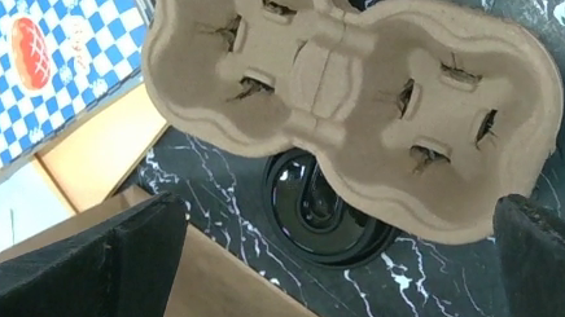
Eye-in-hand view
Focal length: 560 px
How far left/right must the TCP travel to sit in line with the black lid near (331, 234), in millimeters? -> 11 mm left, approximately.
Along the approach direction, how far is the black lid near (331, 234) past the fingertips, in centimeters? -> 8.4 cm forward.
